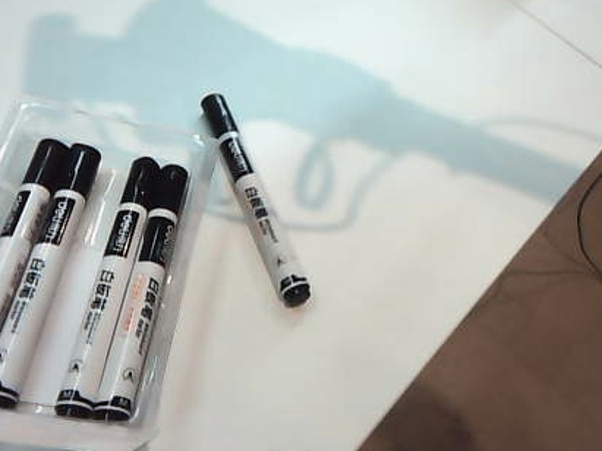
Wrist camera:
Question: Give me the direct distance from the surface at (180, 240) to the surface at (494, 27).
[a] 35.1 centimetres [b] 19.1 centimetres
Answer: a

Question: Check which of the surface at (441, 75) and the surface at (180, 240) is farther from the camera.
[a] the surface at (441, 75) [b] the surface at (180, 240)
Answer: a

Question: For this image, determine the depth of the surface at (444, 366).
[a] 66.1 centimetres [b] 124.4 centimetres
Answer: b

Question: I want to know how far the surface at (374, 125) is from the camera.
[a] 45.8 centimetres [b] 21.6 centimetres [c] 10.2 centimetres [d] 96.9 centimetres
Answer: a

